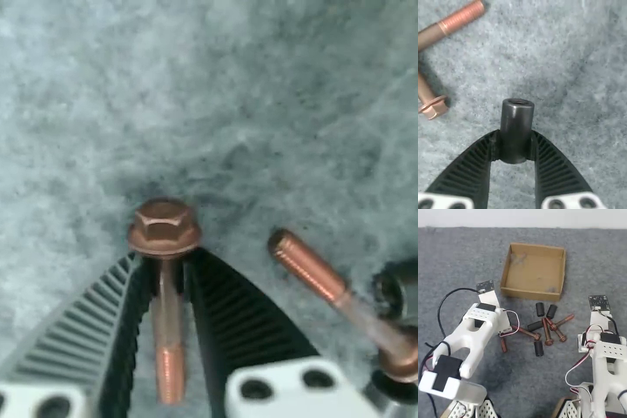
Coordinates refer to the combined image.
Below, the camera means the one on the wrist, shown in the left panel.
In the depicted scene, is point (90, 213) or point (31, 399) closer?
point (31, 399)

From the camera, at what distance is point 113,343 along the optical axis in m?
0.09

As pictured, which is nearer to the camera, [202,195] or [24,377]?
[24,377]

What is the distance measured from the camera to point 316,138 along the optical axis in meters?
0.11

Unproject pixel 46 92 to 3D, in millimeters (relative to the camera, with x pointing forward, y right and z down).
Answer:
(104, -43, -31)

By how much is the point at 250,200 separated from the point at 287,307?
0.04 m

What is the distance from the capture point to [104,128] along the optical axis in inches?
4.24

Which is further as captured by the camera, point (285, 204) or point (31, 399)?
point (285, 204)

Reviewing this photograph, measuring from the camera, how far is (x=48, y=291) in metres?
0.13

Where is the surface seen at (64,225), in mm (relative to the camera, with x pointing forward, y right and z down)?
(118, -44, 5)

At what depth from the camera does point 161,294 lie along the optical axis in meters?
0.12

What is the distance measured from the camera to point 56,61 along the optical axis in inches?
3.98

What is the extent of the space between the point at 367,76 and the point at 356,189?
33 millimetres

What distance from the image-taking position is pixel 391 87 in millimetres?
111

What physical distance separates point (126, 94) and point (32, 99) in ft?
0.08

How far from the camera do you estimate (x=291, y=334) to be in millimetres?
90

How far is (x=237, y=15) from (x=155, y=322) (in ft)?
0.30

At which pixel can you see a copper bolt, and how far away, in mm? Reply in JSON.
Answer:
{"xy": [164, 228], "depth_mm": 108}
